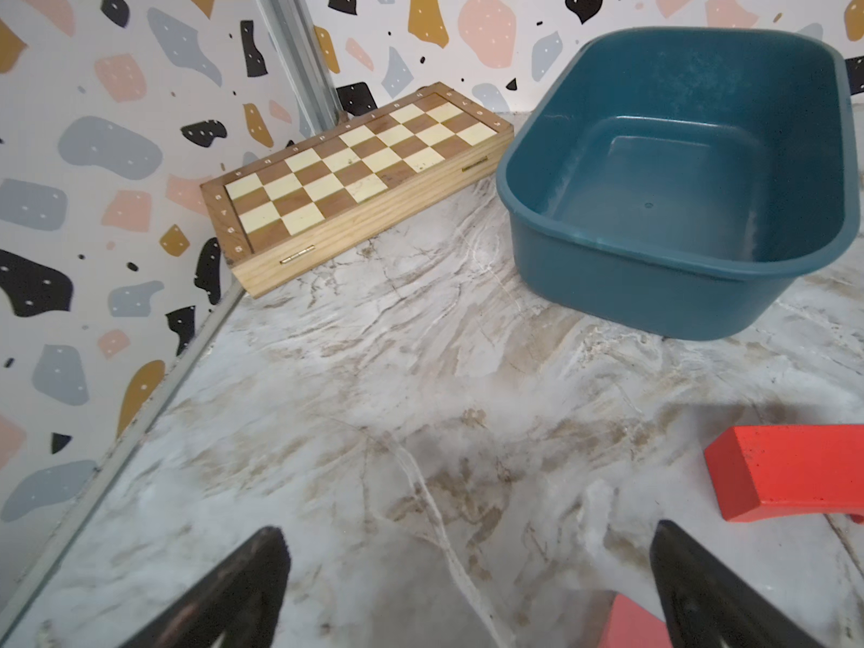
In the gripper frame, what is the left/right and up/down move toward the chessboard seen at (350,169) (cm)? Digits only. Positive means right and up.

[-9.5, +6.5]

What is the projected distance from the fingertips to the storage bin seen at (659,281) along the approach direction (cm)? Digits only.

10.1

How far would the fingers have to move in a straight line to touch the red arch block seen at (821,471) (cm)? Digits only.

13.3

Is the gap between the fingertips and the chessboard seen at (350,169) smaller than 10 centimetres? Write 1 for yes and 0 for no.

0

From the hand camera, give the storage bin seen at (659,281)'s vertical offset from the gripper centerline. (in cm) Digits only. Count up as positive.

+3.1

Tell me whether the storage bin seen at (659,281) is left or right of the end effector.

right

